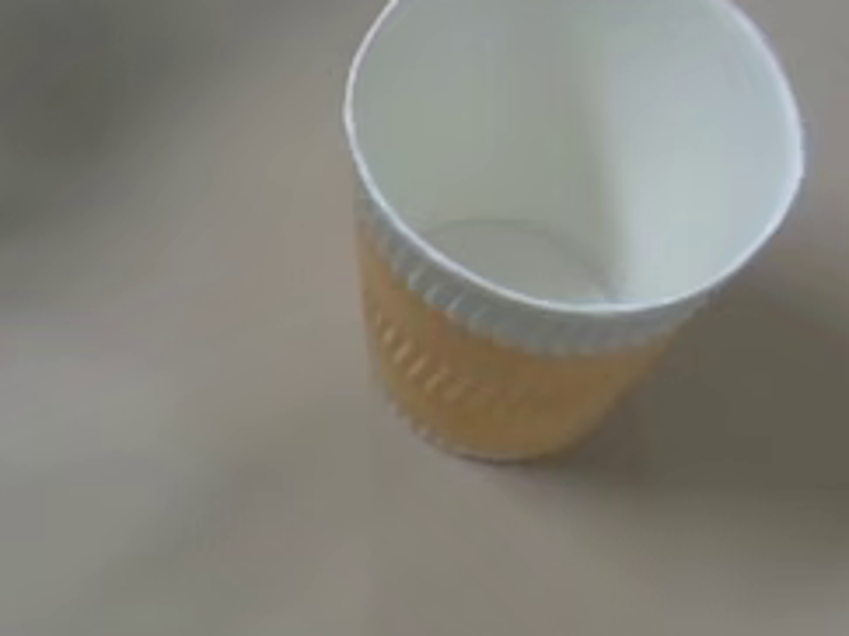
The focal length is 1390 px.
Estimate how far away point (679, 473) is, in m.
0.28
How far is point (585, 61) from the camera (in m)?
0.26
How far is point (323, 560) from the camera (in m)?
0.27
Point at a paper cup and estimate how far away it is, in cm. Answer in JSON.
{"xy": [578, 145], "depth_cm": 27.1}
